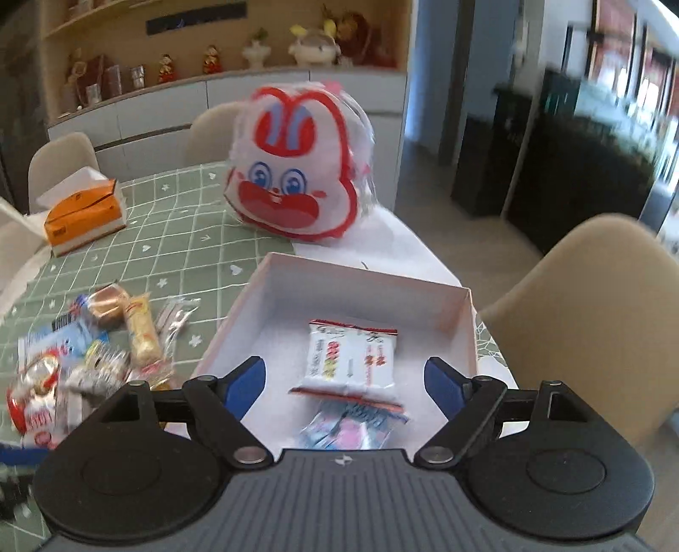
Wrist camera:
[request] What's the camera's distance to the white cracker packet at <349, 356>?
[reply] Roughly 25.9 cm.
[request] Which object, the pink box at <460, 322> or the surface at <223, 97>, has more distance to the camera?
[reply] It's the surface at <223, 97>.
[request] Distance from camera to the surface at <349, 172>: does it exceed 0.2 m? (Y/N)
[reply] Y
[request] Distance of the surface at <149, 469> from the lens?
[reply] Close to 4.5 cm.
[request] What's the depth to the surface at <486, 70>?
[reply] It's 204.5 cm away.
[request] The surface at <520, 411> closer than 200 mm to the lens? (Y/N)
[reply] Y
